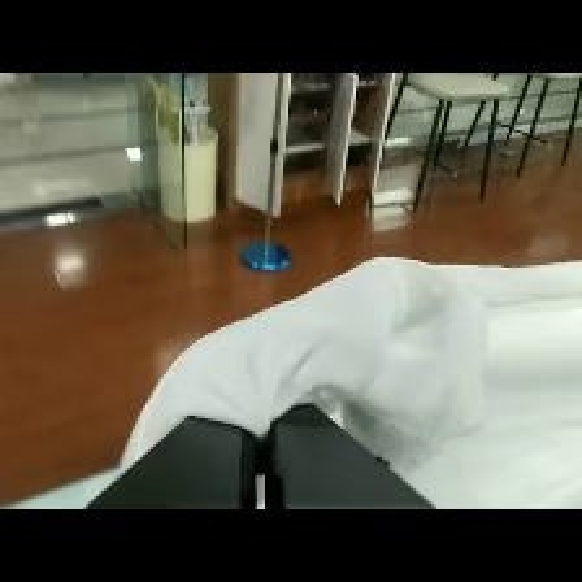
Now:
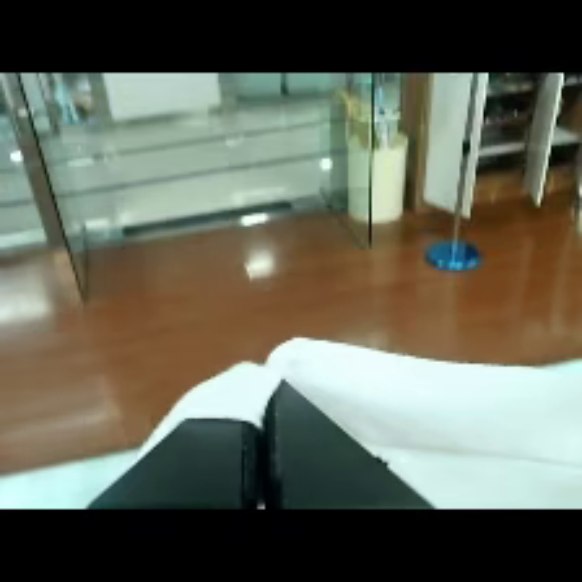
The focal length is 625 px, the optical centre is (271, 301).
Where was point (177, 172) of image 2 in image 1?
out of view
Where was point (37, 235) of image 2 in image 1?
out of view
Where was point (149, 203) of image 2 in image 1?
out of view
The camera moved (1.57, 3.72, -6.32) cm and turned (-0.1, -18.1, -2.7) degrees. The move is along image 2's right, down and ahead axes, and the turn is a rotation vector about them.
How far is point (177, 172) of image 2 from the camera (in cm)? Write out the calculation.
Match in image 1: out of view, so can't triangulate
Depth by eye ≈ 165.5 cm
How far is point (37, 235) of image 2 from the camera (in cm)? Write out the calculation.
Match in image 1: out of view, so can't triangulate
Depth by eye ≈ 160.1 cm
